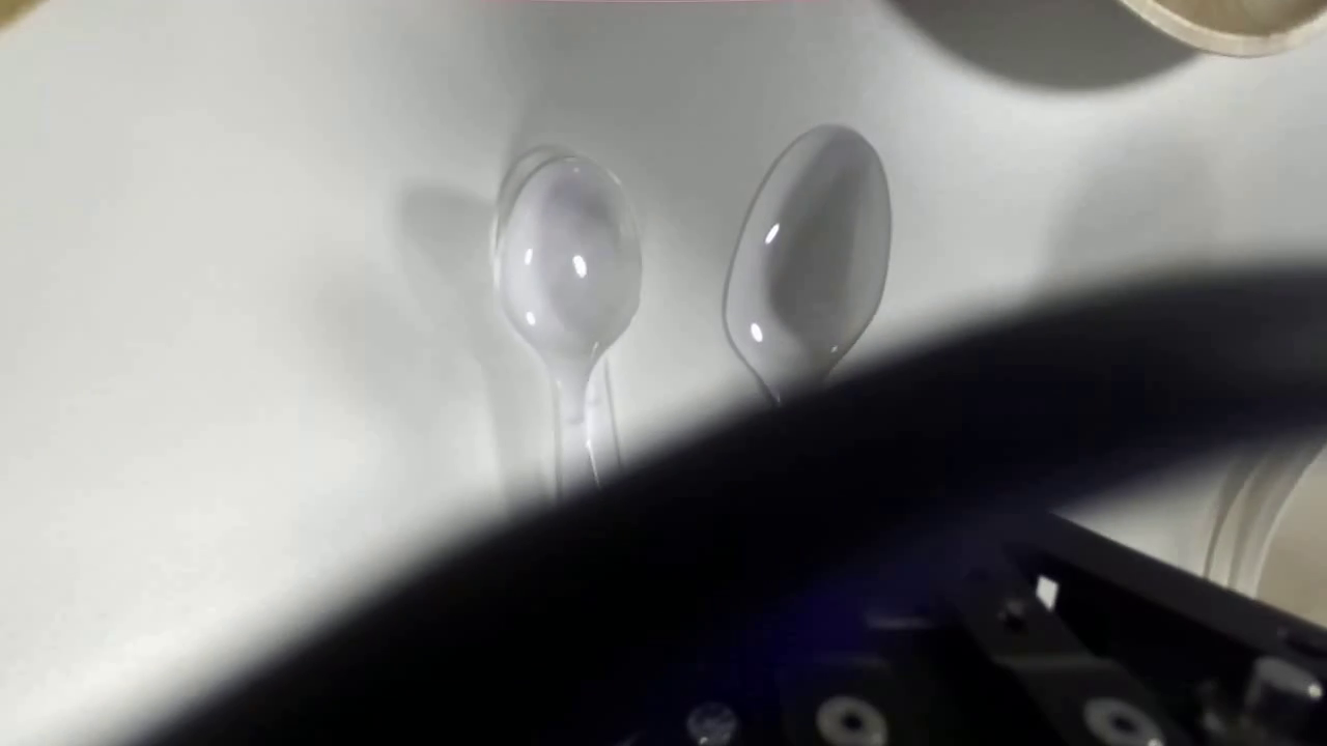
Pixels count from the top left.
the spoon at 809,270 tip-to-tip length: 8.9 centimeters.
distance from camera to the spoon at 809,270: 22.6 centimeters.
